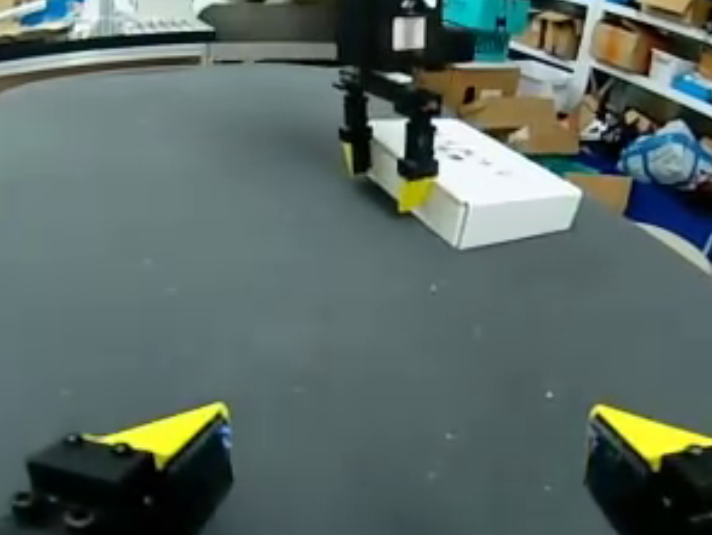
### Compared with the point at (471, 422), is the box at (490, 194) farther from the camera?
Yes

